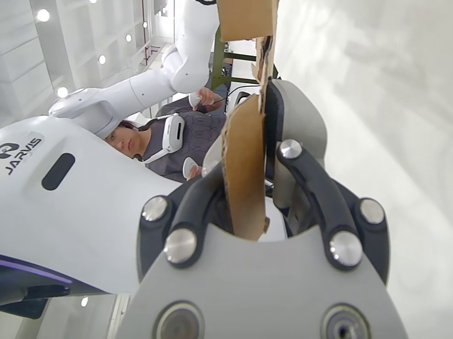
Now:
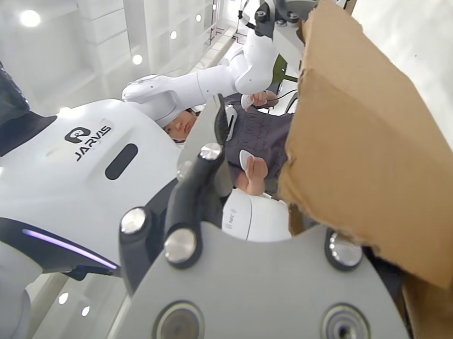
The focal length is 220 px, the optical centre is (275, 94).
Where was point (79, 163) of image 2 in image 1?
[11, 176]
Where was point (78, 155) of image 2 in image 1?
[9, 169]
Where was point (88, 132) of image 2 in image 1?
[16, 146]
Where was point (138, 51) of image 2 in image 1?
[61, 83]
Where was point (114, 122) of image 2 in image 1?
[44, 134]
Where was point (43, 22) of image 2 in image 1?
out of view
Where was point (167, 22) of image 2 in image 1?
[92, 46]
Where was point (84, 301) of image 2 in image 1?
out of view
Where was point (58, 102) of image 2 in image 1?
out of view
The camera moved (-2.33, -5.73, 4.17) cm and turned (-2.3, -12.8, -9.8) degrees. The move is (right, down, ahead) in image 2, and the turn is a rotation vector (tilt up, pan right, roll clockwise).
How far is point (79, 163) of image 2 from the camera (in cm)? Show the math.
In image 1: (11, 176)
Lens distortion: too large to triangulate
Depth by eye ≈ 30.4 cm
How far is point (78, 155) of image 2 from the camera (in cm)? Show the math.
In image 1: (9, 169)
Lens distortion: too large to triangulate
Depth by eye ≈ 30.9 cm
